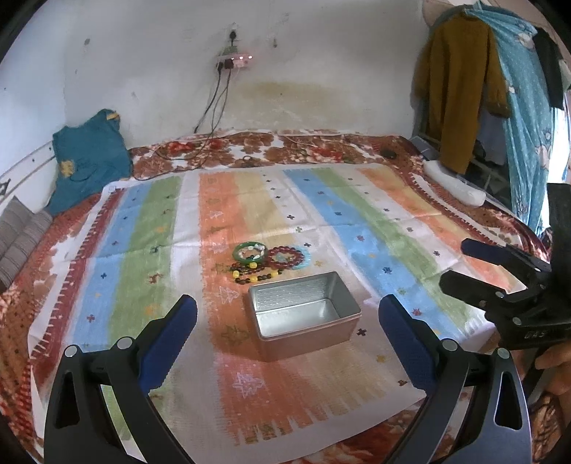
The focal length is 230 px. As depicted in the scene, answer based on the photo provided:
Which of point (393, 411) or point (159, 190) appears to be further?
point (159, 190)

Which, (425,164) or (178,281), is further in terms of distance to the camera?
(425,164)

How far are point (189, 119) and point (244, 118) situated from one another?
0.286 meters

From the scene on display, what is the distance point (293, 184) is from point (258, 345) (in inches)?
22.40

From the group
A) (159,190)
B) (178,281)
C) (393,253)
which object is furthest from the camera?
(159,190)

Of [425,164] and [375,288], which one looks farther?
[425,164]

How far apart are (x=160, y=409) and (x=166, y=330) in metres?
0.241

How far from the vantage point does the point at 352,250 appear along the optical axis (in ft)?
1.634

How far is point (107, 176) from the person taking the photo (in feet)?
2.184

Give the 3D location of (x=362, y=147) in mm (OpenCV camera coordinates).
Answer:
(413, -456, 1104)

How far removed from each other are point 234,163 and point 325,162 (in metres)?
0.405

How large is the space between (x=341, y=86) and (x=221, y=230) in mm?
1046

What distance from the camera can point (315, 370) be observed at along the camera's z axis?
0.268 metres

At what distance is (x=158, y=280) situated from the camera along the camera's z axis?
0.375 meters

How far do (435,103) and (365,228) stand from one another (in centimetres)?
105.1

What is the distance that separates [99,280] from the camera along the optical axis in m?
0.344

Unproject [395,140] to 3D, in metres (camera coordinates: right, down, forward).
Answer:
(0.649, -0.548, 1.141)

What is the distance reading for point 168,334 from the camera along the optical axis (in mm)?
79

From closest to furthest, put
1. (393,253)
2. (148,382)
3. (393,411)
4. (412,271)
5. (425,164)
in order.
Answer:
(148,382)
(393,411)
(412,271)
(393,253)
(425,164)

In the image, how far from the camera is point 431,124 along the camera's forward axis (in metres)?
1.050

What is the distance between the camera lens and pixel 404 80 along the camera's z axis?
1032 mm

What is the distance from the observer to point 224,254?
0.457 m

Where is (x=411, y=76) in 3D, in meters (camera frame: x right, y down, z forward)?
(0.804, -1.001, 1.014)
